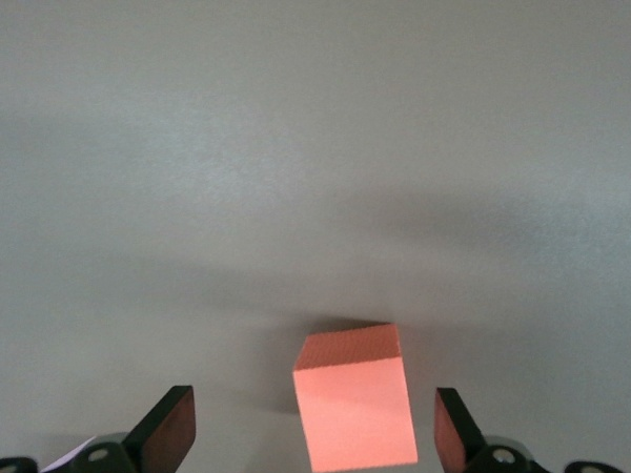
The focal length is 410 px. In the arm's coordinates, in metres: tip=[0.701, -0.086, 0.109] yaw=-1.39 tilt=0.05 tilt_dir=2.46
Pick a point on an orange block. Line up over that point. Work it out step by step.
Orange block: at (352, 399)
Going straight down, the gripper lands at: (326, 351)
Gap right in the image ≈ 0.014 m
Gap up in the image ≈ -0.022 m
Image right, in the arm's axes = (cos(yaw), sin(yaw)) = (cos(-1.39), sin(-1.39)) = (0.180, -0.984)
Image up, in the arm's axes = (-sin(yaw), cos(yaw)) = (0.984, 0.180)
Move = gap right × image right + gap up × image up = 0.014 × (0.180, -0.984) + (-0.022) × (0.984, 0.180) = (-0.019, -0.018) m
Goal = tip + move = (0.701, -0.086) + (-0.019, -0.018) = (0.682, -0.104) m
Length of the move = √((-0.019)² + (-0.018)²) = 0.026 m
Lined up already (within 0.02 m)? 0.026 ≥ 0.02, so no
